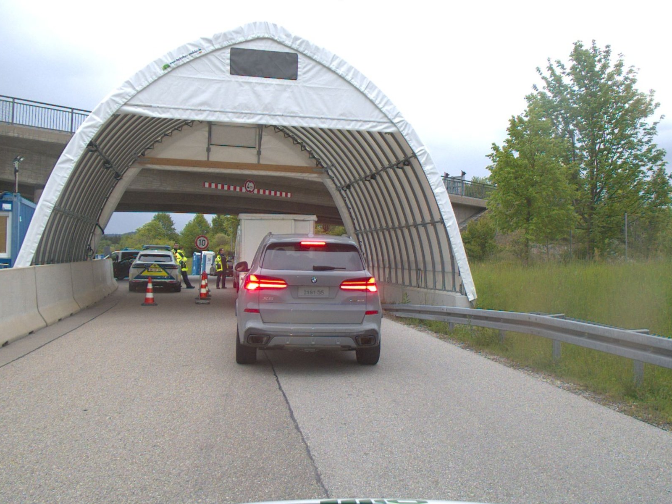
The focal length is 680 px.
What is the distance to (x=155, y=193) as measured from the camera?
41.0 m

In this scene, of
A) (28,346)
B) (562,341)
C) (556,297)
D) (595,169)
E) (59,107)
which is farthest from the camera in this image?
(595,169)

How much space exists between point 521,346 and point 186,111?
891 cm

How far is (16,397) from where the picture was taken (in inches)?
278

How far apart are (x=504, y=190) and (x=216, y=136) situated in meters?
11.3

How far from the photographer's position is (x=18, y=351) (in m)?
10.4

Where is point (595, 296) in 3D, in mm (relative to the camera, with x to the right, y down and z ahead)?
(5034, 820, 13133)

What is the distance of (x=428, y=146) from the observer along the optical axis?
55.0 ft

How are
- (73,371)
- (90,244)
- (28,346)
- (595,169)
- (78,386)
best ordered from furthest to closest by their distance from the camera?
(595,169) → (90,244) → (28,346) → (73,371) → (78,386)

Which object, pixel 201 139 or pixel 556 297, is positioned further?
pixel 201 139

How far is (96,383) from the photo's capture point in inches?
309

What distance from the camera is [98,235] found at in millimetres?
24772

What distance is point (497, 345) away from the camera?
11726mm

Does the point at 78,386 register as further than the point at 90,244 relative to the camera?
No

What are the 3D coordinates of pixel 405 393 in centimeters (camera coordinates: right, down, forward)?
(77, 149, 750)

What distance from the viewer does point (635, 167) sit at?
3127 centimetres

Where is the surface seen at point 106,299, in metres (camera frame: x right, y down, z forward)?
(-7.15, 1.40, 21.15)

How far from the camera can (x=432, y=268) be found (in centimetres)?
1951

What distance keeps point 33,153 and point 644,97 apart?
2927 centimetres

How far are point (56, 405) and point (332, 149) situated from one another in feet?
59.7

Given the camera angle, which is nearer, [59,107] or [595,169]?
[59,107]

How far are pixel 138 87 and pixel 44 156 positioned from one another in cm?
1922

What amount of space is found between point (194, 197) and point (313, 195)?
753cm
